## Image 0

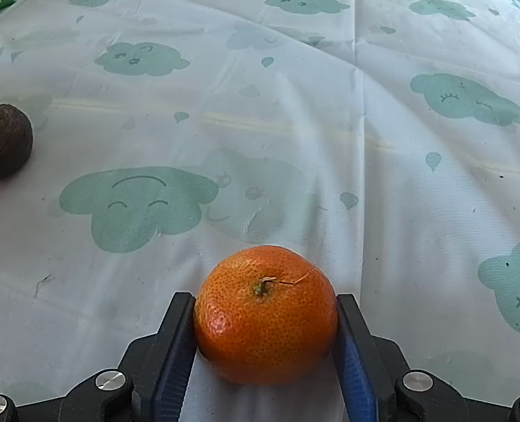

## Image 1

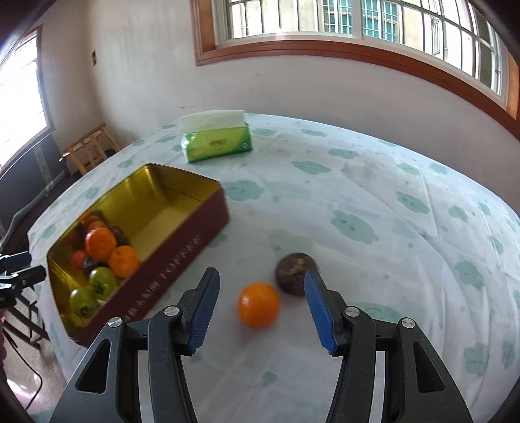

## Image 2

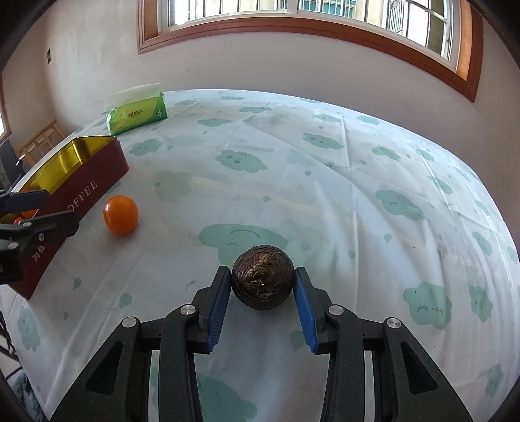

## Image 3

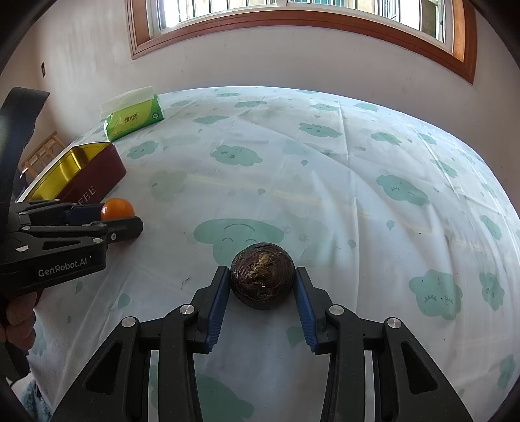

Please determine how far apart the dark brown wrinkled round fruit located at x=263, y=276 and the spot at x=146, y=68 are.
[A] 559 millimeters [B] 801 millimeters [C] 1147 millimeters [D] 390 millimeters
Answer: C
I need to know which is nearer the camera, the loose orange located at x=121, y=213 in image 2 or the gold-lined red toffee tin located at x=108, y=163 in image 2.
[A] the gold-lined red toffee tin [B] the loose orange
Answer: B
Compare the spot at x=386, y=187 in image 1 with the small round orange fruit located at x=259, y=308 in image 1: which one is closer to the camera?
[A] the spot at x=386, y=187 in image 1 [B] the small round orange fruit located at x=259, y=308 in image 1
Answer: B
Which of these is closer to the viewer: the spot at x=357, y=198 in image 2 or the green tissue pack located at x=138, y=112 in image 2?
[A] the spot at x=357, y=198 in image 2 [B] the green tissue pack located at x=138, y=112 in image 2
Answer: A
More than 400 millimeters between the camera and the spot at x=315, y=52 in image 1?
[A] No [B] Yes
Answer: B
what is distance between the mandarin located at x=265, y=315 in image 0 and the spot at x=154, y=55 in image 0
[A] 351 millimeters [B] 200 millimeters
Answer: B
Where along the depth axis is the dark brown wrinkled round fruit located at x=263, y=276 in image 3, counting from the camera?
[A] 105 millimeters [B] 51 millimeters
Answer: A
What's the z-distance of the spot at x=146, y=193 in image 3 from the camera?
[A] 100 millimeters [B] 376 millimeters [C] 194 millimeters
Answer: C
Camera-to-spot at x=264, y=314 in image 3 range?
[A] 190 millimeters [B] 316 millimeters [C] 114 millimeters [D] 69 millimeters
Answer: C
